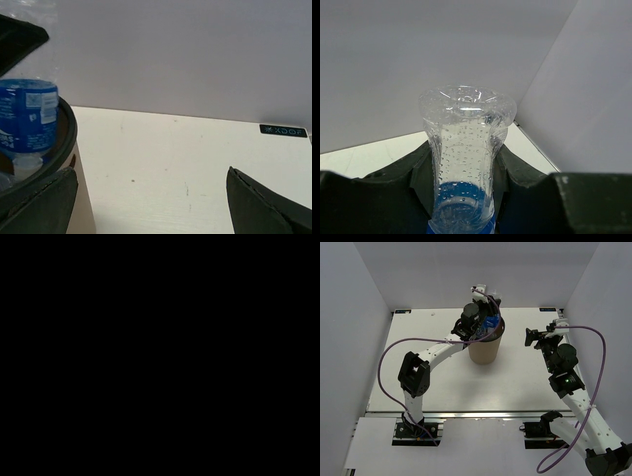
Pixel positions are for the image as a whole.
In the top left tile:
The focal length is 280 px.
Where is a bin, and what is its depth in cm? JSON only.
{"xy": [73, 232], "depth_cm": 39.8}
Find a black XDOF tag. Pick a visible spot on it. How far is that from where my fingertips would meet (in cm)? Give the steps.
Where the fingertips would meet: at (150, 175), depth ≈ 14.9 cm
Black XDOF tag: at (283, 130), depth ≈ 67.8 cm
Forward = object depth - fingertip depth = 67.8 - 14.9 = 52.9 cm
Right of the fingertips ≈ 30.0 cm
Down from the fingertips ≈ -4.9 cm
Distance = √(forward² + right² + down²) = √(52.9² + 30.0² + (-4.9)²) = 61.0 cm
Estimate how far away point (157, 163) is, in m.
0.602
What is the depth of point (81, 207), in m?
0.401
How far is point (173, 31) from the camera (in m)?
0.567
